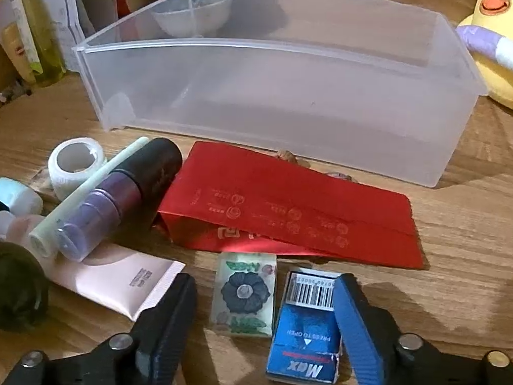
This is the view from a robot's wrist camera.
Comparing the red packet at (227,191) and the little green packet at (247,275), the physically smaller object is the little green packet.
Which way the blue box at (306,346) moves to reach the red packet at (227,191), left or right in the image: left.
The way the little green packet at (247,275) must go, vertically in the frame, to land at the blue box at (306,346) is down.
In this shot, the vertical image direction of the red packet at (227,191) with respect to the blue box at (306,346) is up.
